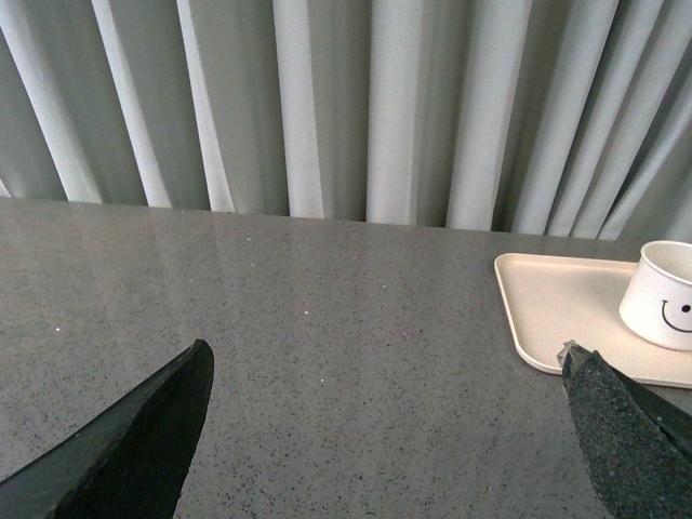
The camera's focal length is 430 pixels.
the mug depth estimate	16.5 inches.
the mug sideways distance from gripper	Right 11.7 inches.
